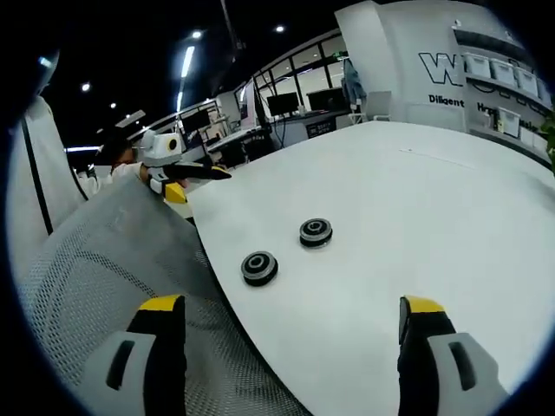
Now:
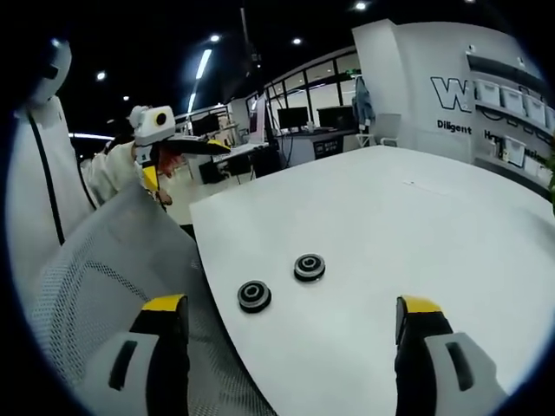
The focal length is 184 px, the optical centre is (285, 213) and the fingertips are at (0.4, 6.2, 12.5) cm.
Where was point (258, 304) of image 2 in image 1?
[264, 275]
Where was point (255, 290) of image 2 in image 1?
[259, 261]
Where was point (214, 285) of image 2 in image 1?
[216, 263]
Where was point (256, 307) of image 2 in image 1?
[261, 278]
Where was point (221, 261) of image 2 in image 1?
[222, 240]
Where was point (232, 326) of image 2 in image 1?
[238, 303]
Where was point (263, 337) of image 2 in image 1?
[271, 311]
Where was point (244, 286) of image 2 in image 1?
[248, 257]
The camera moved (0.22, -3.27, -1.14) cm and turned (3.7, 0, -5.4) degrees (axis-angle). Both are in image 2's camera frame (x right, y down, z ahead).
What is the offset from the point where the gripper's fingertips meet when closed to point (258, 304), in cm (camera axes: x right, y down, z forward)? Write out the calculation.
Match in image 1: (264, 275)
Lens distortion: too large to triangulate
Depth by eye ≈ 20.2 cm
Right of the camera ≈ -3.3 cm
Down from the camera ≈ 11.0 cm
Offset = (right, down, depth) - fingertips = (-3.3, 11.0, 20.2) - (0.4, 6.2, 12.5) = (-3.7, 4.8, 7.7) cm
If I closed now, would that point be between the fingertips? no
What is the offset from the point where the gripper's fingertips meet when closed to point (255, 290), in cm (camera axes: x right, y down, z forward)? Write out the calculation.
Match in image 1: (259, 261)
Lens distortion: too large to triangulate
Depth by eye ≈ 21.9 cm
Right of the camera ≈ -3.9 cm
Down from the camera ≈ 10.0 cm
Offset = (right, down, depth) - fingertips = (-3.9, 10.0, 21.9) - (0.4, 6.2, 12.5) = (-4.3, 3.8, 9.4) cm
If I closed now, would that point be between the fingertips? no
